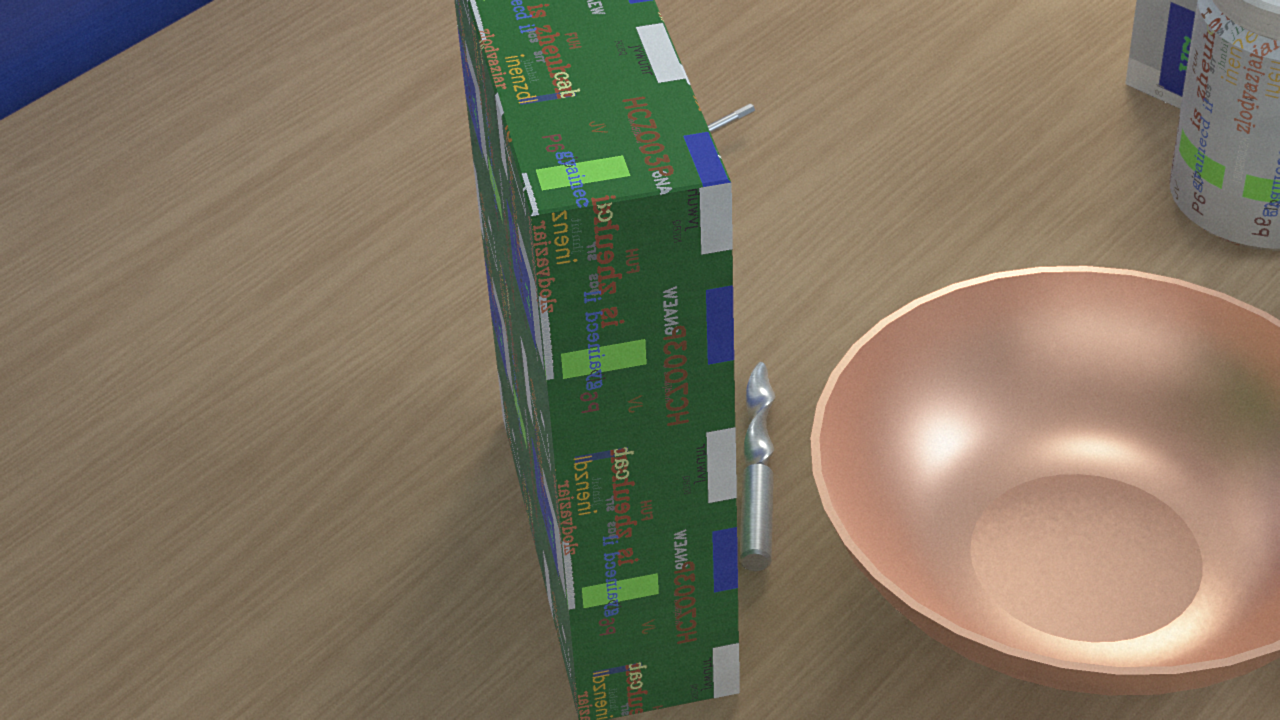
**Check if the surface at [657, 450] is closer to camera than the bowl at [1067, 476]. (yes/no)**
yes

**what is distance of the surface at [937, 491] to the camera
A rough figure will do.**
773 millimeters

**Judging from the image, how far is the surface at [641, 628] from the bowl at [1067, 476]? A rough figure will do.**
190 millimeters

**Along the viewing direction, how far away is the surface at [1165, 712]? A rough figure will do.**
705 millimeters

